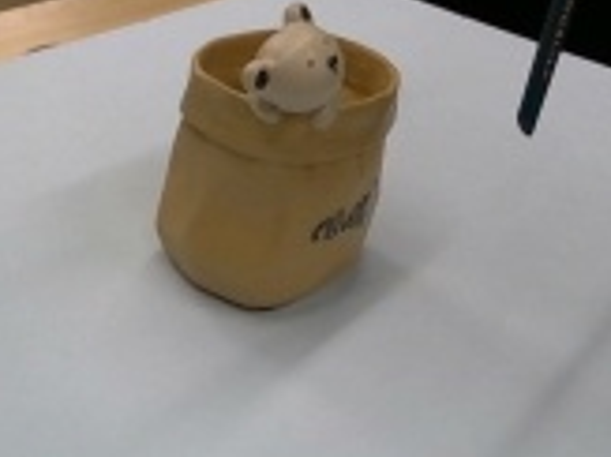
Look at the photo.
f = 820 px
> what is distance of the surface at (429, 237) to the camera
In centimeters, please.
34.8 centimeters
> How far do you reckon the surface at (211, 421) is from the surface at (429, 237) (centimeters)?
14.1 centimeters
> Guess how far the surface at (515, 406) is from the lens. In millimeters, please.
271 millimeters
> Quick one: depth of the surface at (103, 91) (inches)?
16.4 inches
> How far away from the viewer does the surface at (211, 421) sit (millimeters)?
246 millimeters
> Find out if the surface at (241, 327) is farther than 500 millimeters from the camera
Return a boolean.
false
